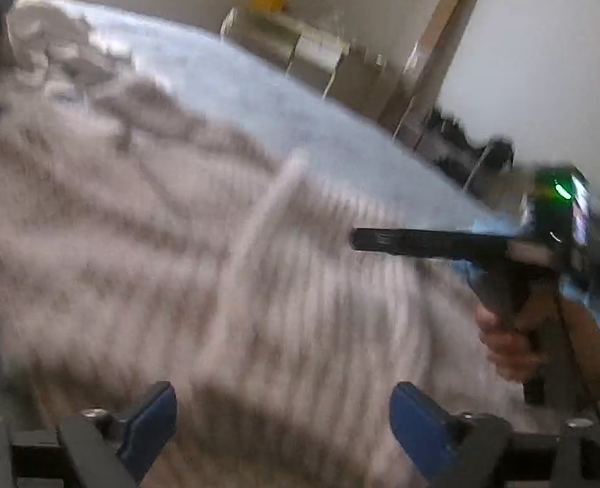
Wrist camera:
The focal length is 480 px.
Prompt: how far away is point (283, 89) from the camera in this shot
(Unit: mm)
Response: 1193 mm

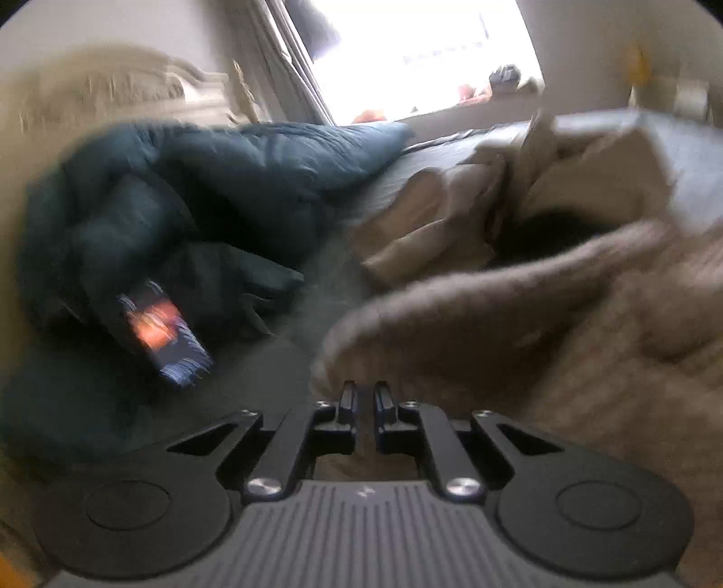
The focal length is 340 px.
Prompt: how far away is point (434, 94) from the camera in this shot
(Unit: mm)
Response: 2054 mm

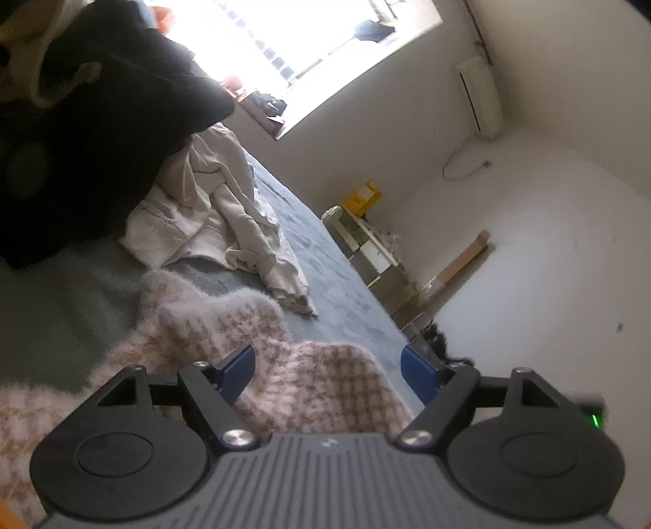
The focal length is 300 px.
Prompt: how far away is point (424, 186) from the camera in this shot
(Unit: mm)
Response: 2679 mm

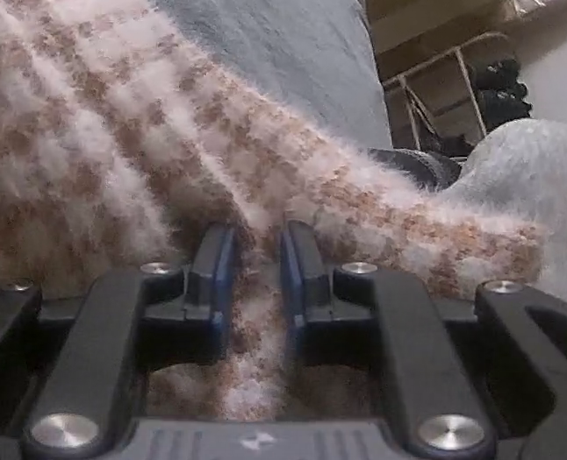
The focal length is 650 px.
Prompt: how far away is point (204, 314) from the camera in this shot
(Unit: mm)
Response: 99 mm

